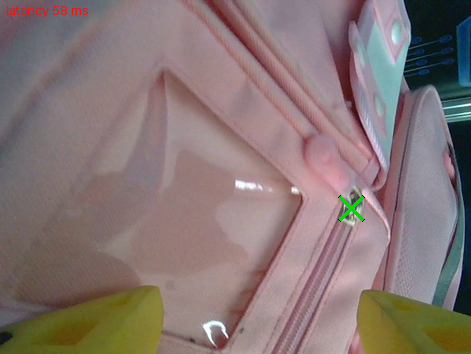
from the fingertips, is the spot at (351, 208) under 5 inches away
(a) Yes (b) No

(a) Yes

